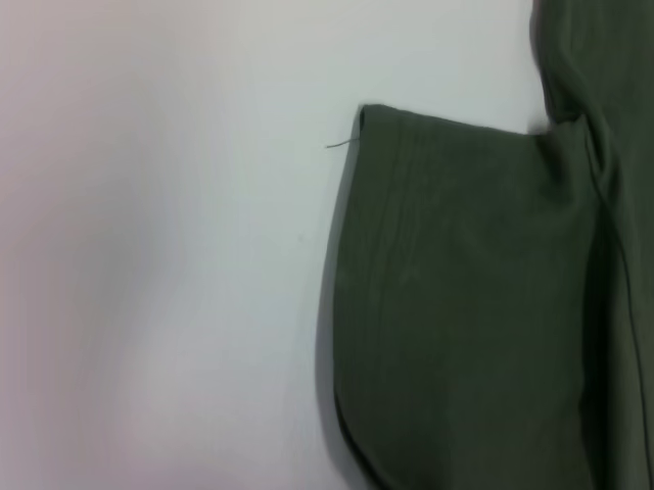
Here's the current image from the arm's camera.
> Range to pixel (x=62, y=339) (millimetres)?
~173 millimetres
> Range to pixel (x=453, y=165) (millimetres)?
~229 millimetres
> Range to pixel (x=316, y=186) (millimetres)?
~210 millimetres
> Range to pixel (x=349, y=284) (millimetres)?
~206 millimetres
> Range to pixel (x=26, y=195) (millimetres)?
~176 millimetres
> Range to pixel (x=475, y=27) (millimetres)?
~248 millimetres
